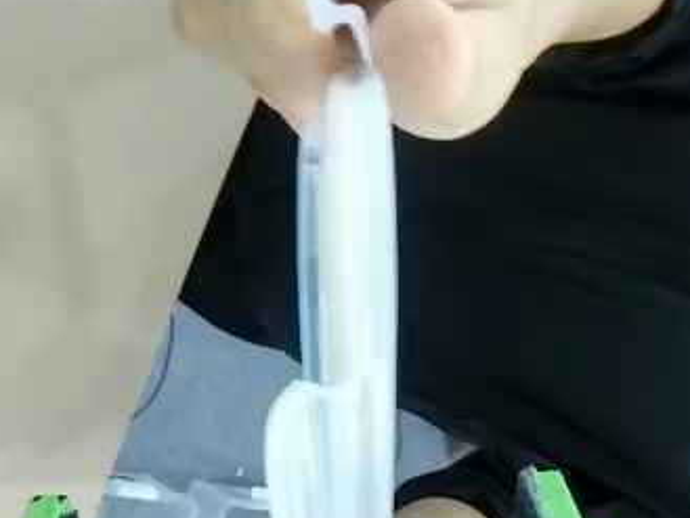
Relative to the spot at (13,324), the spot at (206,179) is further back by 89 millimetres.
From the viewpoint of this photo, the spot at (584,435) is 469 millimetres away.
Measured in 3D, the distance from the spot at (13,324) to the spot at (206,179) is 182 millimetres.
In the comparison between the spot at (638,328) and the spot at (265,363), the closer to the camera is the spot at (638,328).
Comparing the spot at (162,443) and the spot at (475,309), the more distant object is the spot at (162,443).
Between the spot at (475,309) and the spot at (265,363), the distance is 1360 millimetres.
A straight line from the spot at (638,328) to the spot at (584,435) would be 80 millimetres long.
